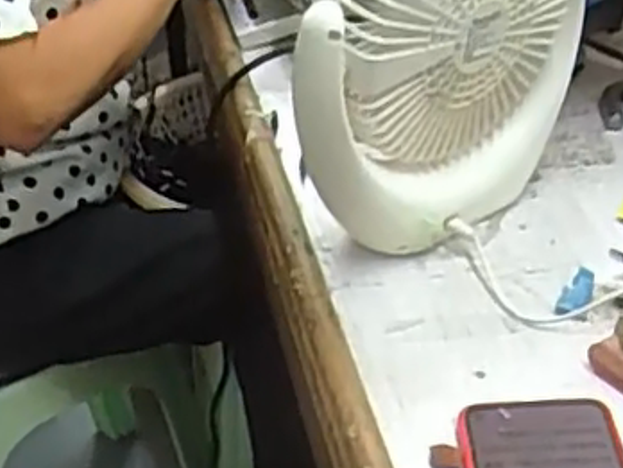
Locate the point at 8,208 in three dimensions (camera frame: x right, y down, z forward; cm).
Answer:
(-25.9, -2.0, 92.3)

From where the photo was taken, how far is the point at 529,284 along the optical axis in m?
0.631

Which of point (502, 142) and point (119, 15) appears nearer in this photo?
point (502, 142)

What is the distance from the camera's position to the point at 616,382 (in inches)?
21.99

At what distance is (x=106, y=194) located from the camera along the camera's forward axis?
1008 mm

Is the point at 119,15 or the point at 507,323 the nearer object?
the point at 507,323

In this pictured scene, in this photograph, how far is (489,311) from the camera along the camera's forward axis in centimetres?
61.3

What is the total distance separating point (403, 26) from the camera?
0.574 m

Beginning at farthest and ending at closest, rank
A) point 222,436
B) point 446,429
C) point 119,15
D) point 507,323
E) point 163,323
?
point 222,436, point 163,323, point 119,15, point 507,323, point 446,429

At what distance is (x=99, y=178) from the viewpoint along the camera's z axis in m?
0.995

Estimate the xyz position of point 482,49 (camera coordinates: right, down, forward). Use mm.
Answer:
(98, -104, 620)

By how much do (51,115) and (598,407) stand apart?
450 mm

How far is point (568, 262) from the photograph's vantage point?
0.641m

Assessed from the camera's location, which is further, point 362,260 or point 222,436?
point 222,436

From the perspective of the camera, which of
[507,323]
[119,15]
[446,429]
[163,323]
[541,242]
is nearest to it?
[446,429]

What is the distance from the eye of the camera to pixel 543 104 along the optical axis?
688 mm

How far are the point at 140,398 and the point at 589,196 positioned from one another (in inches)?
37.93

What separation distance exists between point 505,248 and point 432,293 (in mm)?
67

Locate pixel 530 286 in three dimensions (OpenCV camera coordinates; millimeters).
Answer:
(131, 31, 630)

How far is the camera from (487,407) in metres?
0.534

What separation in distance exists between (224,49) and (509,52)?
0.338m

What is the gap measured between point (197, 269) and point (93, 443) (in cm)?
78.1

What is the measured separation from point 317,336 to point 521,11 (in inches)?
8.58
